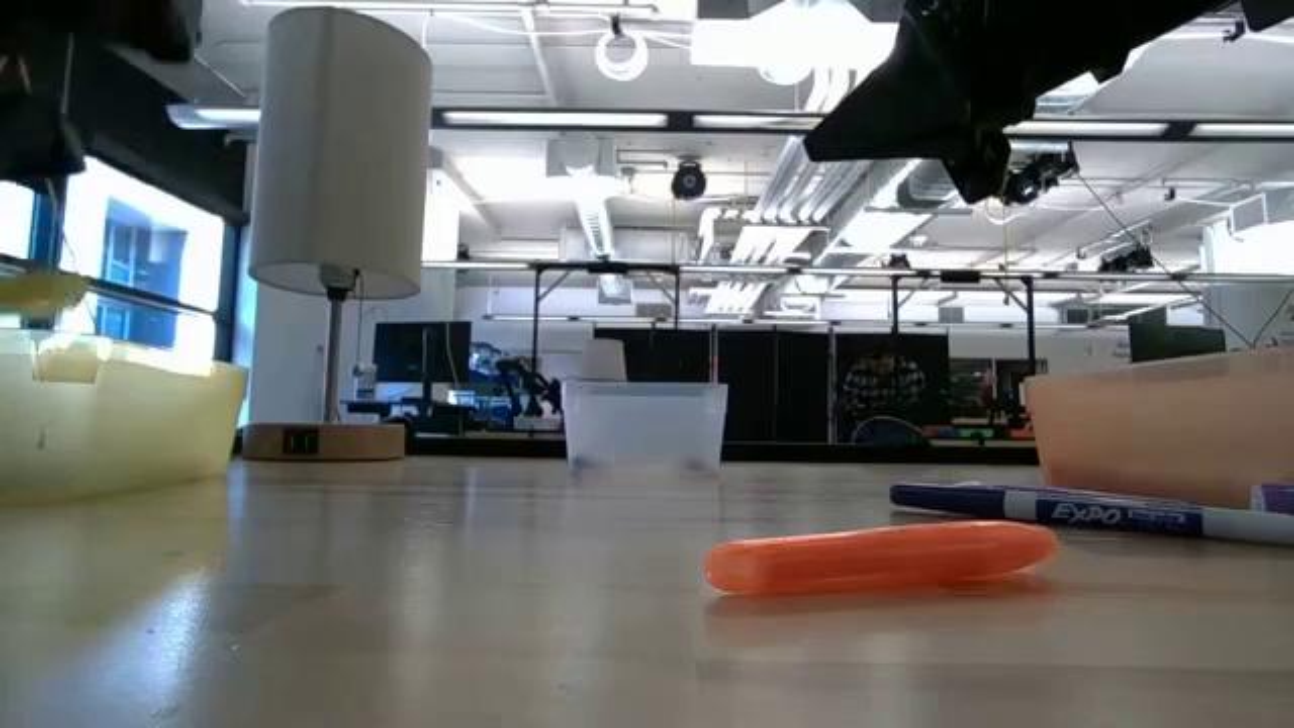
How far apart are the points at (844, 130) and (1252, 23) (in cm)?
18.9
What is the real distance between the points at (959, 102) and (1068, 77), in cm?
5.9
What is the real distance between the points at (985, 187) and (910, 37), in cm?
10.9
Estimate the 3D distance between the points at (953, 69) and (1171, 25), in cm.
10.4
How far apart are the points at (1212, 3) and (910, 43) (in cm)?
12.5
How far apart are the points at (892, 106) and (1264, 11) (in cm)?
16.5
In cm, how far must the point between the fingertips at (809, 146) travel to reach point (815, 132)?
0.8
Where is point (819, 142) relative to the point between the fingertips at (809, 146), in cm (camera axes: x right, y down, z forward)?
0.3, 0.0, -0.8
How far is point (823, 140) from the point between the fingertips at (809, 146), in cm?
1.0
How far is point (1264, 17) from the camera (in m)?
0.30
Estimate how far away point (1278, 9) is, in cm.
29.0
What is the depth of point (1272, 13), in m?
0.29
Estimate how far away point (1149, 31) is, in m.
0.30
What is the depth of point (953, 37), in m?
0.29
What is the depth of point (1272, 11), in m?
0.29
